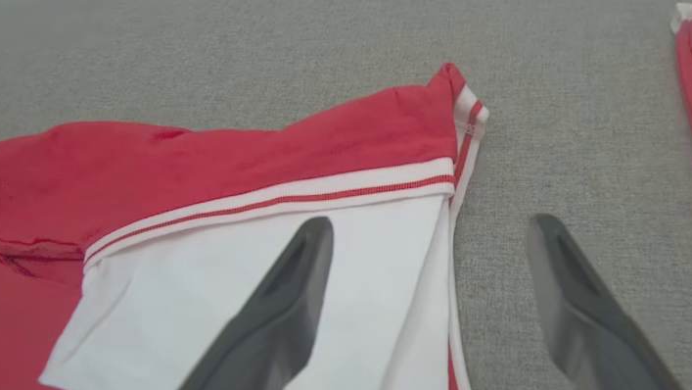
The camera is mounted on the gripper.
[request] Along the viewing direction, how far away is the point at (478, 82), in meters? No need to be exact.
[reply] about 0.24 meters
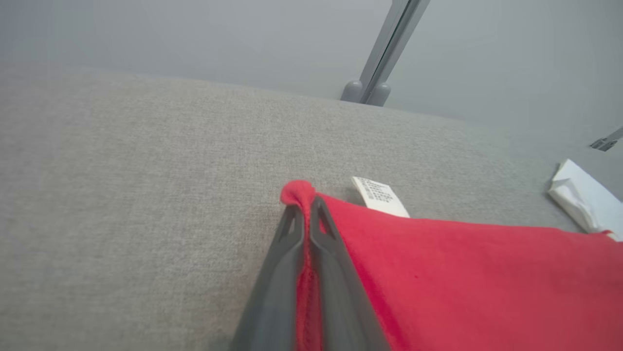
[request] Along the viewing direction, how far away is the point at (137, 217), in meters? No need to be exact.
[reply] about 0.11 meters
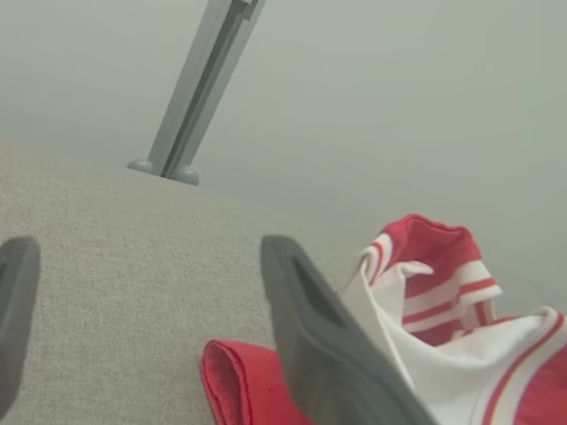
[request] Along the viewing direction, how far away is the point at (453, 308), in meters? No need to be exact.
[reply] about 0.25 meters
